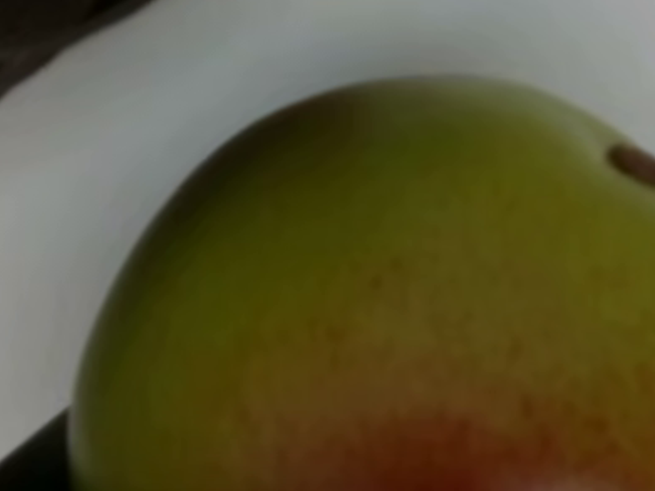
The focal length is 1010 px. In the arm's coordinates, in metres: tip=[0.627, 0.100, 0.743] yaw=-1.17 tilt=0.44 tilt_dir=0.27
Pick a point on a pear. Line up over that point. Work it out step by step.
Pear: at (463, 335)
Going straight down, the gripper lands at: (459, 413)
Gap right in the image ≈ -0.004 m
Gap up in the image ≈ 0.016 m
Image right, in the arm's axes = (cos(yaw), sin(yaw)) = (cos(-1.17), sin(-1.17)) = (0.390, -0.921)
Image up, in the arm's axes = (-sin(yaw), cos(yaw)) = (0.921, 0.390)
Move = gap right · image right + gap up · image up = -0.004 · (0.390, -0.921) + 0.016 · (0.921, 0.390) = (0.013, 0.010) m
Target = tip + move = (0.627, 0.100) + (0.013, 0.010) = (0.640, 0.110) m
Length of the move = √(0.013² + 0.010²) = 0.016 m
Lined up already (within 0.02 m)? 0.016 < 0.02, so yes
